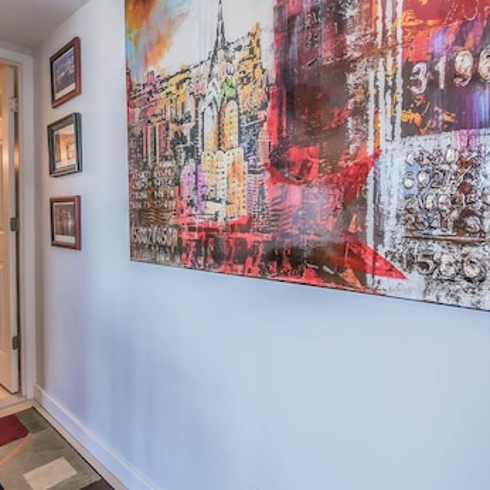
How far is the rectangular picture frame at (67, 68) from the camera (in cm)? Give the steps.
Edge pixels: (77, 36), (54, 108)
Physical size ~ 40.8 cm
Size in pixels = sqrt((77 - 54)**2 + (108 - 36)**2) = 76 px
Focal length ~ 400 px
Distance = focal length * physical size / size in pixels = 400 * 40.8 / 76 = 214.7 cm
